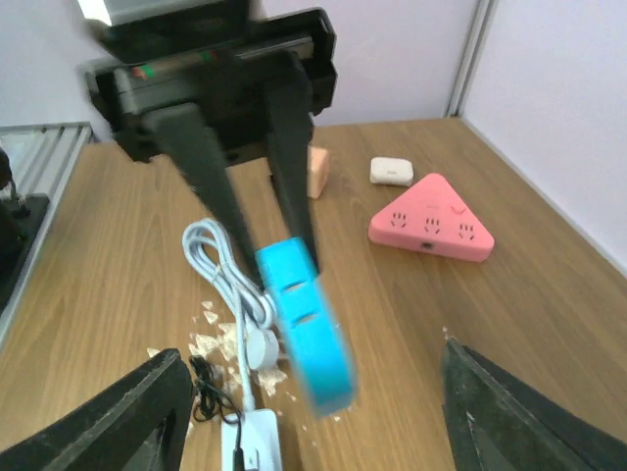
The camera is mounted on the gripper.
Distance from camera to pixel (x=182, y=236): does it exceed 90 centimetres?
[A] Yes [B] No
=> [B] No
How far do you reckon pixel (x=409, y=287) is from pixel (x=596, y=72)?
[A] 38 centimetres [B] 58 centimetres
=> [A] 38 centimetres
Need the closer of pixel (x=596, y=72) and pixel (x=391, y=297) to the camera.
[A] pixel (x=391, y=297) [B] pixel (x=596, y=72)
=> [A] pixel (x=391, y=297)
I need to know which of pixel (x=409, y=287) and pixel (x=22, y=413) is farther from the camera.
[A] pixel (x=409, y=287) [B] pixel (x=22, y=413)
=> [A] pixel (x=409, y=287)
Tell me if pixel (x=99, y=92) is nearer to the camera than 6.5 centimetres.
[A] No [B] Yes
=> [A] No
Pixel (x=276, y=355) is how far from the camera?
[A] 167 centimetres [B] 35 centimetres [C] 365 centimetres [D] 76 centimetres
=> [B] 35 centimetres
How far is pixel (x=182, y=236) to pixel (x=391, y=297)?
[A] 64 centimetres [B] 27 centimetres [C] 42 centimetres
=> [B] 27 centimetres
